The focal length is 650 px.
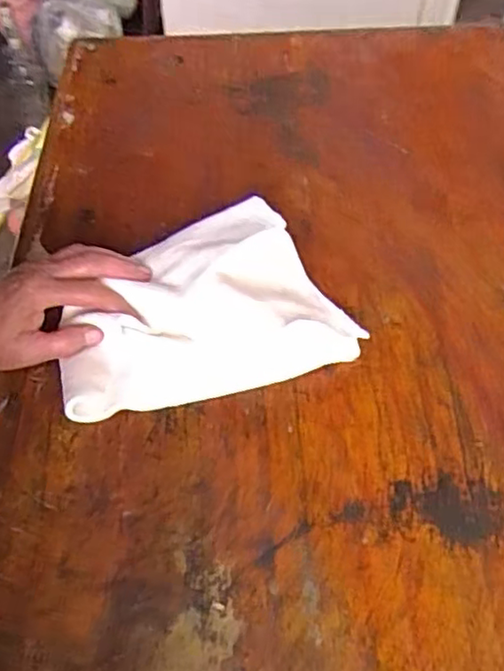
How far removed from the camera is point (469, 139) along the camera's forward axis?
669 mm

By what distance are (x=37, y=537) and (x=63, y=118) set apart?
0.455 meters

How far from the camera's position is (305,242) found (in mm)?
570

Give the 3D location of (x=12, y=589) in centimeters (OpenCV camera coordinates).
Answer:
(-14.5, 15.4, 37.9)

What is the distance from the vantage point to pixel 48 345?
465 millimetres

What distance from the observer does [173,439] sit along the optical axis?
0.444 meters

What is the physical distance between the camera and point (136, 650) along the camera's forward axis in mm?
358

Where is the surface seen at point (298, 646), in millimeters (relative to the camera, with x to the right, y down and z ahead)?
(27, 178, 362)

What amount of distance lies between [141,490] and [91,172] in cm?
34.2

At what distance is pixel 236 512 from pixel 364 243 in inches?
10.48

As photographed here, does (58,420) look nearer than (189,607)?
No

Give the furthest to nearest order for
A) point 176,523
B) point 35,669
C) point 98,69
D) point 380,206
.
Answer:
point 98,69 → point 380,206 → point 176,523 → point 35,669

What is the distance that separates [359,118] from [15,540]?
20.15 inches

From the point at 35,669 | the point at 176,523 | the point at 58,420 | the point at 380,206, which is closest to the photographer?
the point at 35,669

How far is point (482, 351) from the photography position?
1.631 feet

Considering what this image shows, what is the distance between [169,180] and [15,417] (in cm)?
27.7

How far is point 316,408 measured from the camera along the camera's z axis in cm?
46.3

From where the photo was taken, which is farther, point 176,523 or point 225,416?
point 225,416

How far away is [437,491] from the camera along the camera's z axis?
424 mm

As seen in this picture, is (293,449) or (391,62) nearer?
(293,449)

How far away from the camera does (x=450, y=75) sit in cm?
73.9

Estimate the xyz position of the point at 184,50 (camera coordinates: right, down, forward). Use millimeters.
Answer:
(-79, -324, 772)

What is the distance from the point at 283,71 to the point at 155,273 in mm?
344
